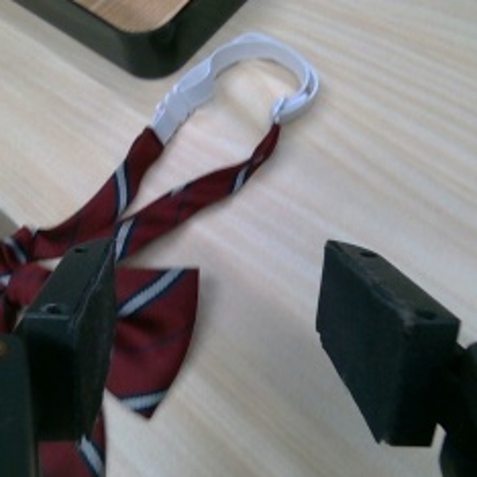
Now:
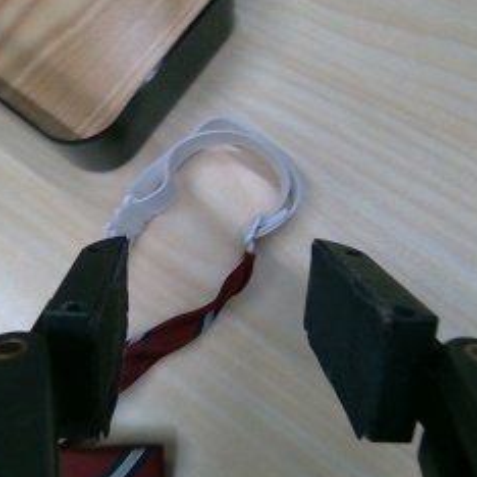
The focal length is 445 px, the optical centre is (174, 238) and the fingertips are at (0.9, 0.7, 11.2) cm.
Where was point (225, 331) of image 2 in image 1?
[253, 194]
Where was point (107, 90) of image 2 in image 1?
[162, 15]
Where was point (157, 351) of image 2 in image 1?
[196, 200]
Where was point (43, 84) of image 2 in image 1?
[111, 12]
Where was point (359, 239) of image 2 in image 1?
[368, 128]
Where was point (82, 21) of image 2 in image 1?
out of view
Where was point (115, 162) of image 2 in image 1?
[165, 70]
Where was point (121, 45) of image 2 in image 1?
out of view
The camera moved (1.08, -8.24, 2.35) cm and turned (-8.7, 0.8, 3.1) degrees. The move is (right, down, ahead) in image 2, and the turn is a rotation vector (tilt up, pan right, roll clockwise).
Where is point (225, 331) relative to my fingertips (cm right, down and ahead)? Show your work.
Match in image 1: (253, 194)
Lens distortion: small
Corrected for the turn = (253, 194) rotated by (8.7, -0.8, -3.1) degrees = (244, 120)
Shift in y = 120 - 331 = -211 px
Pixels from centre = 120 - 238 = -118 px
Depth = (focal length · move down - pixels from centre · move ahead) / shift = (445 · (-8.24) - (-118) · 2.35) / (-211) = (-3666.8 - (-277.3)) / (-211) = -3389.5 / (-211) = 16.1 cm
Right of the camera = (x - centre x) · depth / focal length = (225 - 174) · 16.1 / 445 = 1.8 cm
Down from the camera = (y - centre y) · depth / focal length = (331 - 238) · 16.1 / 445 = 3.4 cm
From the fingertips = (right, down, depth) - fingertips = (1.8, 3.4, 16.1) - (0.9, 0.7, 11.2) = (0.9, 2.7, 4.9) cm
Between the fingers? no
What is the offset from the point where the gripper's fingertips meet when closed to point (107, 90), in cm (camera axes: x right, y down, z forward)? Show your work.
Match in image 1: (162, 15)
Lens distortion: small
Corrected for the turn = (162, 15) rotated by (8.7, -0.8, -3.1) degrees = (139, -76)
Shift in y = -76 - 90 = -166 px
Pixels from centre = -76 - 238 = -314 px
Depth = (focal length · move down - pixels from centre · move ahead) / shift = (445 · (-8.24) - (-314) · 2.35) / (-166) = (-3666.8 - (-737.9)) / (-166) = -2928.9 / (-166) = 17.6 cm
Right of the camera = (x - centre x) · depth / focal length = (107 - 174) · 17.6 / 445 = -2.6 cm
Down from the camera = (y - centre y) · depth / focal length = (90 - 238) · 17.6 / 445 = -5.9 cm
From the fingertips = (right, down, depth) - fingertips = (-2.6, -5.9, 17.6) - (0.9, 0.7, 11.2) = (-3.5, -6.6, 6.4) cm
Between the fingers? no
